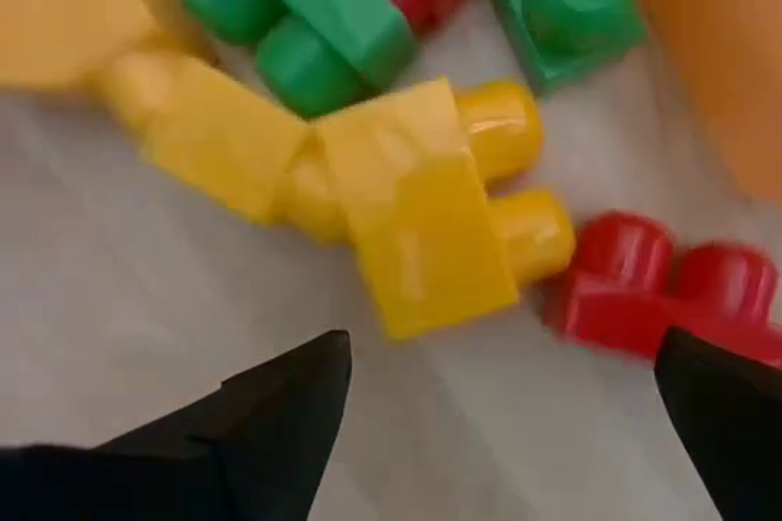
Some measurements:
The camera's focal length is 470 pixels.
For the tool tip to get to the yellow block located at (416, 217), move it 2.3 cm left, 2.0 cm up and 3.5 cm forward.
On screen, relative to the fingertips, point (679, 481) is lower.
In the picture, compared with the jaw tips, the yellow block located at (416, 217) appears higher.
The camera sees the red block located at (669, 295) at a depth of 14.6 cm.
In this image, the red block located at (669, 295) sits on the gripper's right.
